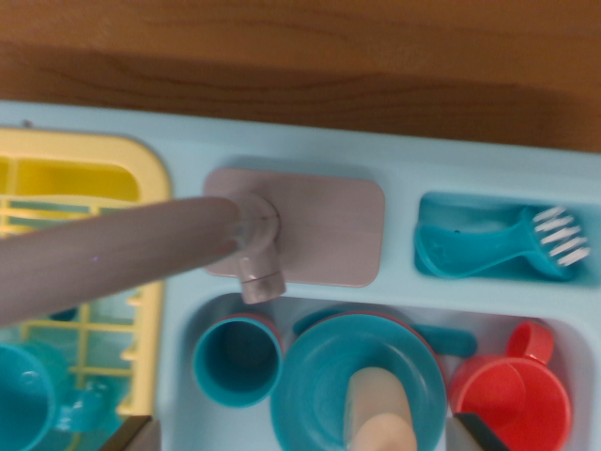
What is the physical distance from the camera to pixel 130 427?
0.136 m

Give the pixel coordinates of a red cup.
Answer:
[512, 396]

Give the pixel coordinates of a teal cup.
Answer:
[237,360]

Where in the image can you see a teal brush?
(507, 245)

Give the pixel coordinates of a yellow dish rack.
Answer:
[85,187]

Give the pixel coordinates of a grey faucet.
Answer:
(141, 248)

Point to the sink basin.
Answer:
(191, 324)
